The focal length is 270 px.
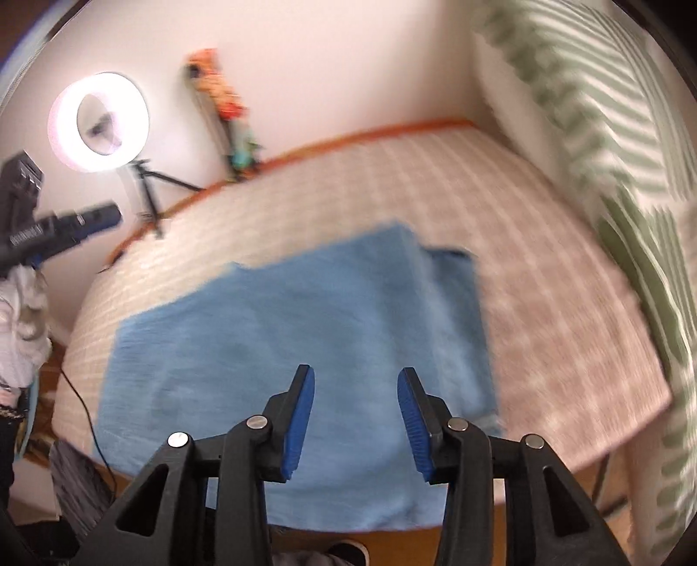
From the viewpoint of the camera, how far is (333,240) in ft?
1.075

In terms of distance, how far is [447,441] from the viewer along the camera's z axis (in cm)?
6.7

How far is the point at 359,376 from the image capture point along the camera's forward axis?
0.739ft

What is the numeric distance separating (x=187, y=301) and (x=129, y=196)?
0.527 meters

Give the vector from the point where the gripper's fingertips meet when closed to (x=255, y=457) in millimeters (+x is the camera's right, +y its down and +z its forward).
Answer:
(-27, 6, -69)

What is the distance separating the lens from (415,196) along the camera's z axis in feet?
1.108

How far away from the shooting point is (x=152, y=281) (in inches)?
16.36

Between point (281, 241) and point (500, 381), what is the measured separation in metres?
0.309

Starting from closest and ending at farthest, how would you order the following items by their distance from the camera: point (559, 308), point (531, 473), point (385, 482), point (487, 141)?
point (531, 473)
point (385, 482)
point (559, 308)
point (487, 141)

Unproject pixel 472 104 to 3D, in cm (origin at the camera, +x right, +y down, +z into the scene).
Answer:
(30.0, -47.7, 48.1)

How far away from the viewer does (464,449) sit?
61 millimetres

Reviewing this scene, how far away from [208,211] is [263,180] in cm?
13.1

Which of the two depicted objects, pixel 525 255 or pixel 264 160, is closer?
pixel 525 255

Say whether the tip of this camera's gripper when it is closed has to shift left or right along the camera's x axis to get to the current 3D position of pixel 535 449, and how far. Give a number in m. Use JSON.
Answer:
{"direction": "right", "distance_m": 0.053}

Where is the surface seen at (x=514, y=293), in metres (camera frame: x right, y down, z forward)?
(0.163, -0.006, 0.233)

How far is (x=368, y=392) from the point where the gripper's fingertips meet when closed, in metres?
0.096

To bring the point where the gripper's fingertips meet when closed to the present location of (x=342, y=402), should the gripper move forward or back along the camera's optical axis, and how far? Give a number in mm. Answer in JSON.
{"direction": "forward", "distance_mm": 90}

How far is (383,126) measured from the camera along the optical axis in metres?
0.492

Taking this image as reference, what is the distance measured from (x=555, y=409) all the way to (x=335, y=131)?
638mm

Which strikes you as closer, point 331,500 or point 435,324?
point 331,500

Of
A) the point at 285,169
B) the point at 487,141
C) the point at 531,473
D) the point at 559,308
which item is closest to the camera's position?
the point at 531,473

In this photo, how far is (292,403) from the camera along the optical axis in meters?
0.084

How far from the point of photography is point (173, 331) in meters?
0.319

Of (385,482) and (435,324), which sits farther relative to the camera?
(435,324)

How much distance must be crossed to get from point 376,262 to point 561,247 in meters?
0.228

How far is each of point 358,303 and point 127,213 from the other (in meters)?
0.792

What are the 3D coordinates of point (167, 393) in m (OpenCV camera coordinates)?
(-0.229, 0.119, 0.267)
